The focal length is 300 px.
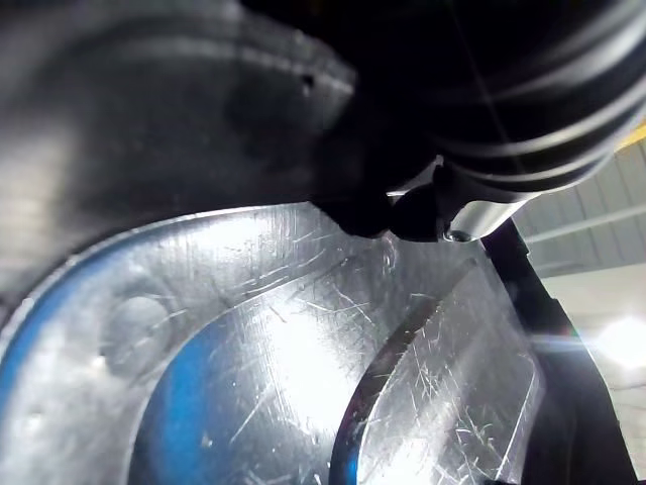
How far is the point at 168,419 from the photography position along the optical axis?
7.1cm

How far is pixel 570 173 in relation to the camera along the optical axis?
75 mm

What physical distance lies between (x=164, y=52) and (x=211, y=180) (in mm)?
30

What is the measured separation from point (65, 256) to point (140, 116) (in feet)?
0.119

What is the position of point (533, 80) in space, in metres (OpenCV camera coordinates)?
(0.043, -0.036, 0.063)

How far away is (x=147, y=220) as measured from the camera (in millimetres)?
80

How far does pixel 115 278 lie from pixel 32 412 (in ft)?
0.098

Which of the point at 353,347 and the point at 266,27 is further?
the point at 353,347

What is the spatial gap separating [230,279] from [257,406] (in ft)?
0.114

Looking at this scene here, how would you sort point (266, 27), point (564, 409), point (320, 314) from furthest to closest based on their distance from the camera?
point (564, 409)
point (320, 314)
point (266, 27)

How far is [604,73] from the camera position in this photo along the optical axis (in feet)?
0.183

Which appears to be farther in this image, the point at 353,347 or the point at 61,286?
the point at 353,347

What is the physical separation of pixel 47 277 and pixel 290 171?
6.3 cm

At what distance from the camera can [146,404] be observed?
73 mm

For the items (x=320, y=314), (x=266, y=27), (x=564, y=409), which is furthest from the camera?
(x=564, y=409)

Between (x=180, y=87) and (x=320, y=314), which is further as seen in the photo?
(x=320, y=314)

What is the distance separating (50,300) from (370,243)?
3.99 inches

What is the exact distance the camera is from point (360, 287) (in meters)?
0.114

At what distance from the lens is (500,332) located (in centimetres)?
19.7

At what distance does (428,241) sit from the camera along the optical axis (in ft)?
0.488

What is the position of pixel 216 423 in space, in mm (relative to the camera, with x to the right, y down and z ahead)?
(-28, 42, 75)

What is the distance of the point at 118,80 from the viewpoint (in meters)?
0.065

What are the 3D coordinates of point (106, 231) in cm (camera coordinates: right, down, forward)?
(-5.2, -0.5, 7.2)
